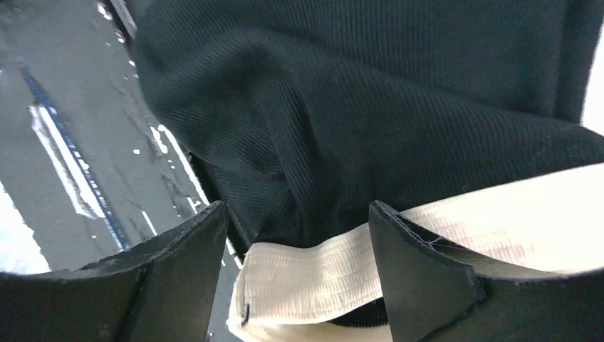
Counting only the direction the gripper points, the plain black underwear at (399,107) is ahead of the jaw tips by 2.3 cm.
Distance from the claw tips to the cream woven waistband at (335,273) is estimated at 3.6 cm.
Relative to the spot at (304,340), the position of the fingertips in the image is higher.
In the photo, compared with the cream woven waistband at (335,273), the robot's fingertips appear higher.
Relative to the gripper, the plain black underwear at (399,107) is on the right.
